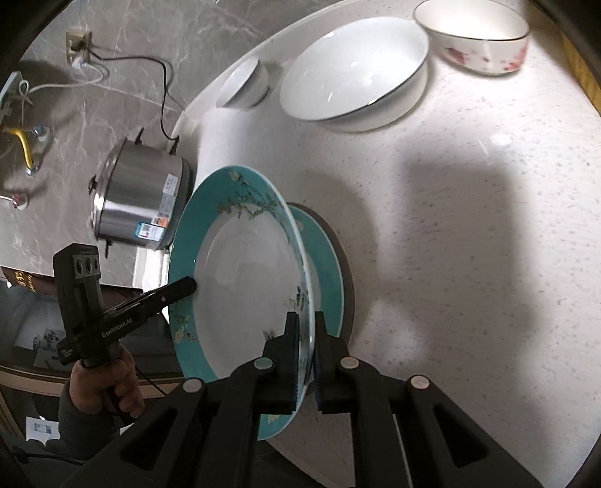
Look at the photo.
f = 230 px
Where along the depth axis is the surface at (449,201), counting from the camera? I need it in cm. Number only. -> 15.1
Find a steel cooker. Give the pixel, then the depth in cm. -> (139,202), 36.8 centimetres
